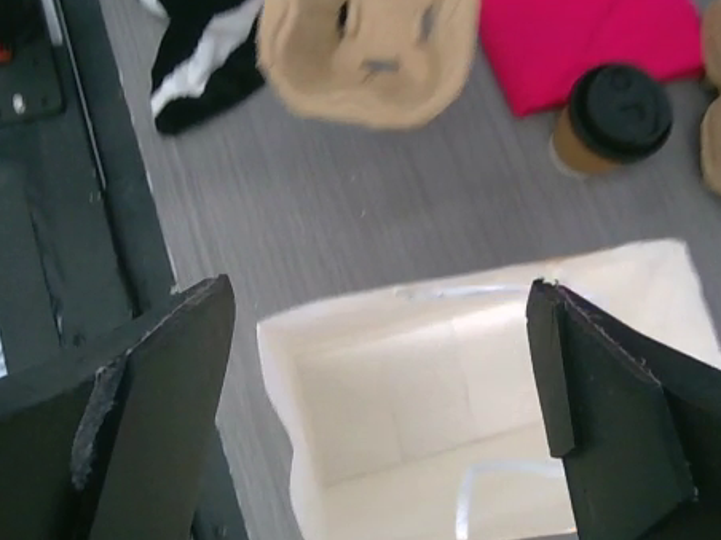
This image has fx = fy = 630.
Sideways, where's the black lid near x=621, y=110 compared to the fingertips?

The left/right gap between the gripper fingers and the black lid near x=621, y=110 measures 0.185 m to the right.

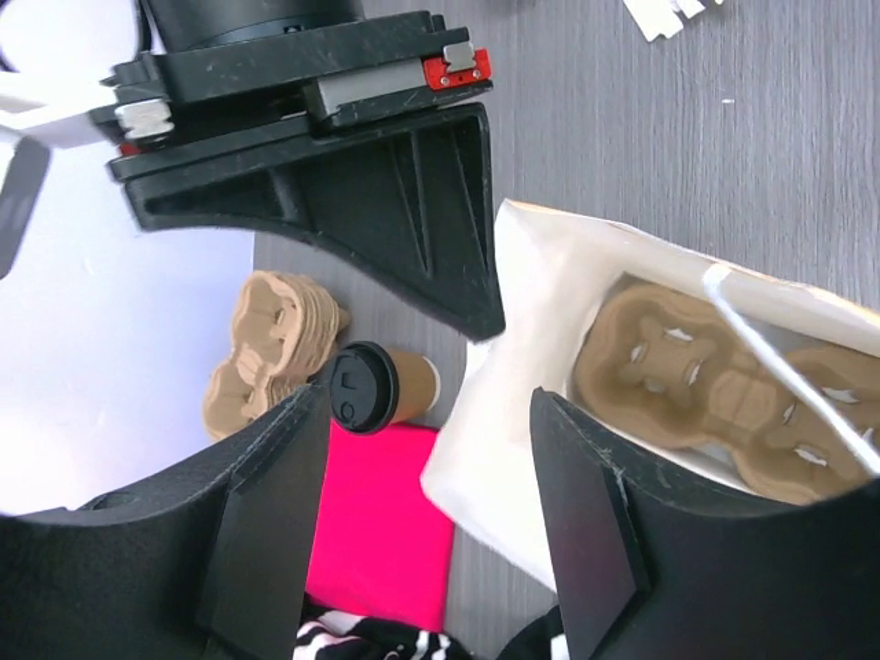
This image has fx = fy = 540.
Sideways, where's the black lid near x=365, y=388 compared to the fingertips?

The left/right gap between the gripper fingers and the black lid near x=365, y=388 measures 0.064 m to the left.

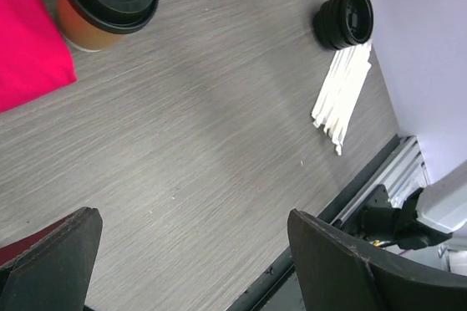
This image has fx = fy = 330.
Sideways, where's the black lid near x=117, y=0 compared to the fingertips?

The left/right gap between the gripper fingers and the black lid near x=117, y=0 measures 0.064 m to the left.

